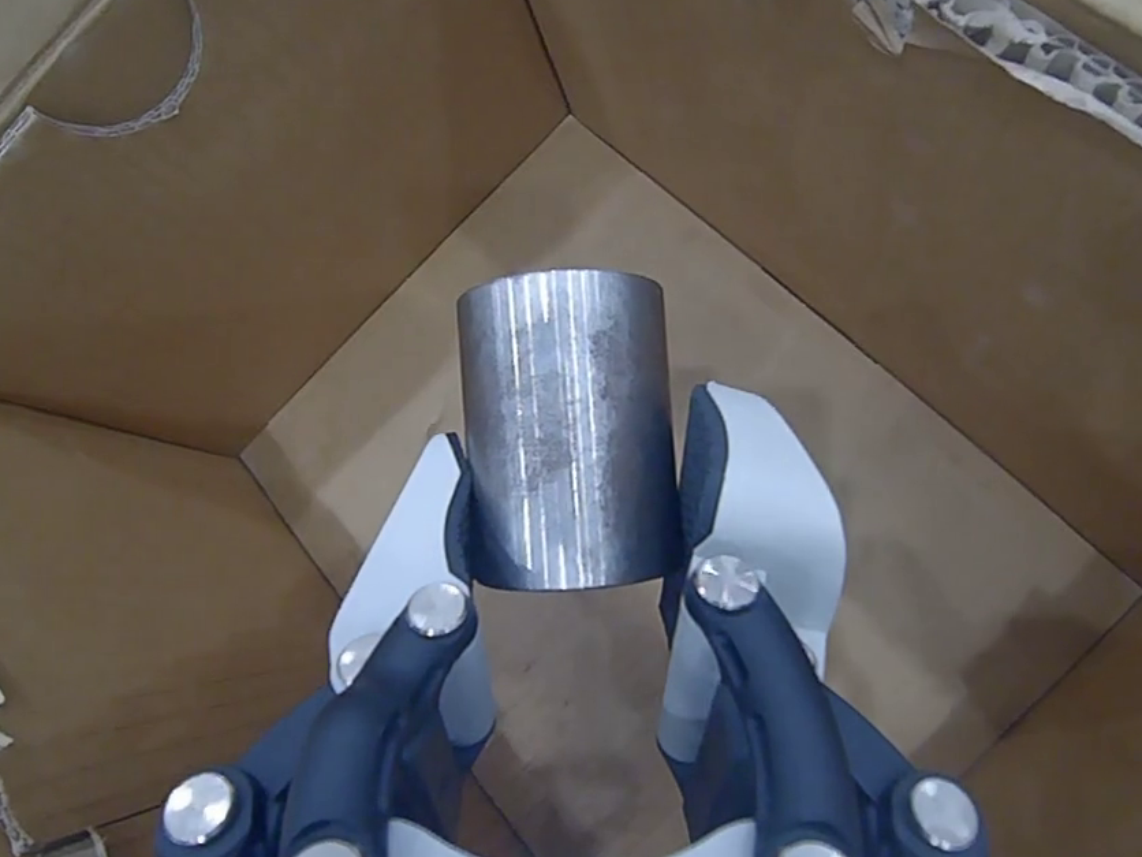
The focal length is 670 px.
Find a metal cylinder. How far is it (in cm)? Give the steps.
Pixel: (568, 424)
Edge pixels: (559, 269), (578, 587)
Size in pixels = √((578 − 559)² + (587 − 269)²) = 319 px
Physical size ≈ 5.2 cm
Depth = focal length × physical size ÷ size in pixels = 670 × 5.2 ÷ 319 = 10.9 cm
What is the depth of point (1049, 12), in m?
0.101
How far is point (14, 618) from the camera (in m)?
0.154
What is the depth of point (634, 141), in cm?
26.0
